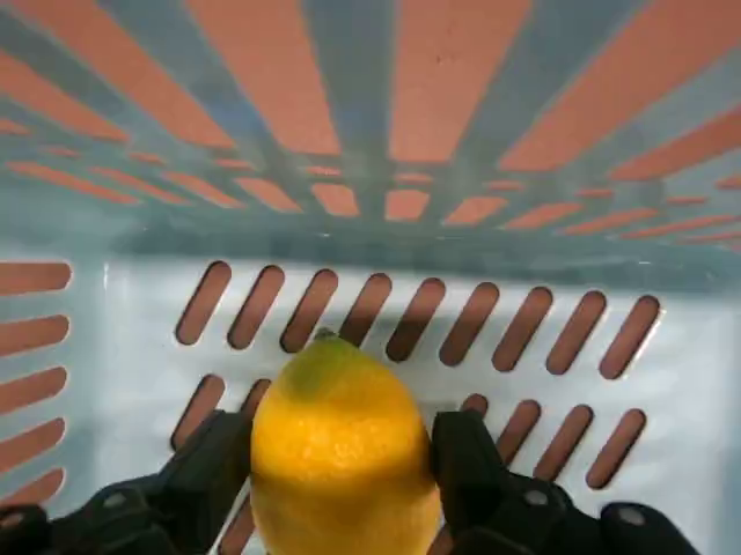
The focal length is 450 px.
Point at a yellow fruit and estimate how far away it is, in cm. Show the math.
Pixel: (342, 451)
Endpoints: (250, 444), (428, 444)
Span in pixels = 428 - 250 = 178 px
True span ~ 5.1 cm
Depth = focal length * true span / span in pixels = 450 * 5.1 / 178 = 12.9 cm
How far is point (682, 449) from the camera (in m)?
0.18
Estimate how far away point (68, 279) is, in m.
0.16
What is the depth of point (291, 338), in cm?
18.3
